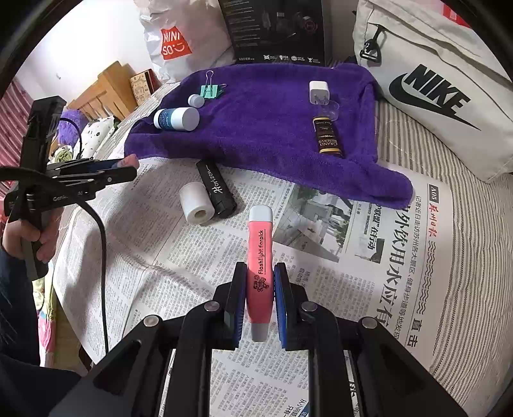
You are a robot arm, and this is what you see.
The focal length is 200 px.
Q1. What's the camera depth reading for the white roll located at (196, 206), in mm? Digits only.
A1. 168

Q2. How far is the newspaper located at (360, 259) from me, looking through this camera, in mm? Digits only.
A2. 146

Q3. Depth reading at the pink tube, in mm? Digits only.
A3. 108

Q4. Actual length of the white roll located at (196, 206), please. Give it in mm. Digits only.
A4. 41

